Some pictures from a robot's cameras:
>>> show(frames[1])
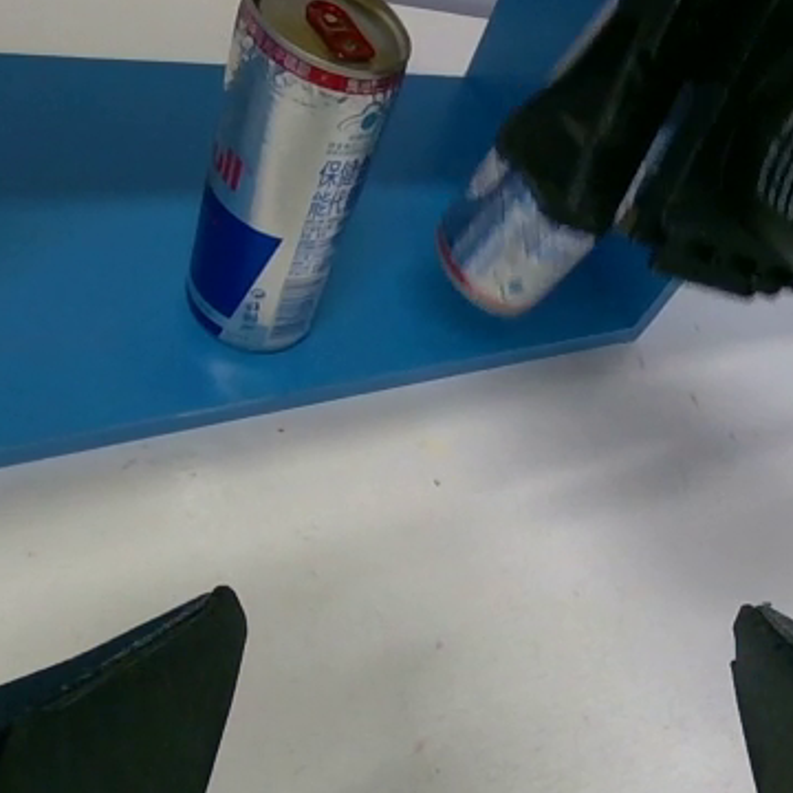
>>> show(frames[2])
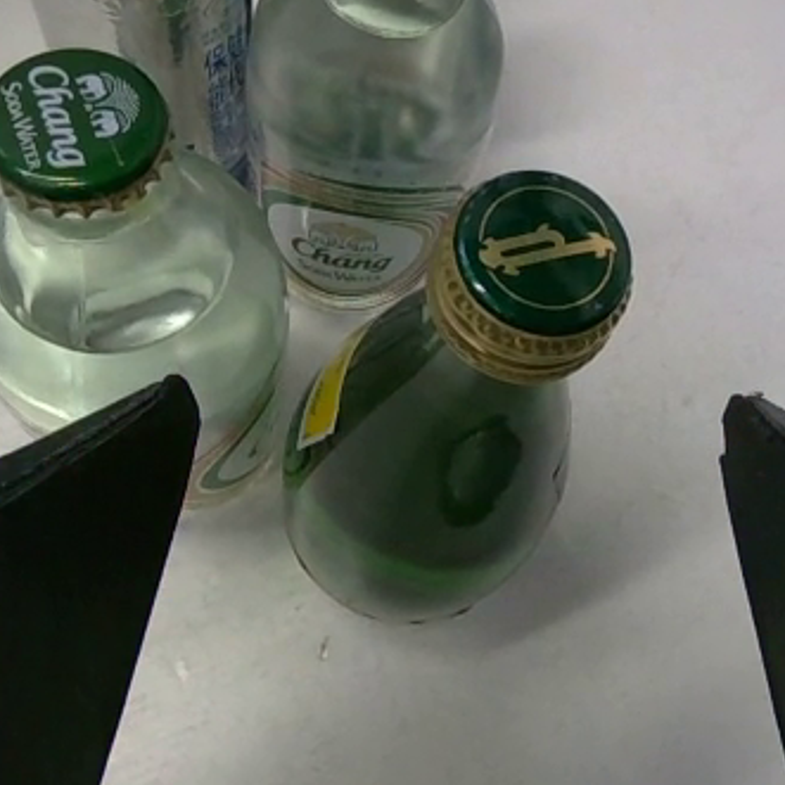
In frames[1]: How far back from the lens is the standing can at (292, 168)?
277 millimeters
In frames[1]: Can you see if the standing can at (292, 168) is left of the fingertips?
yes
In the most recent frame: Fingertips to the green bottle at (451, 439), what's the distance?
21 millimeters
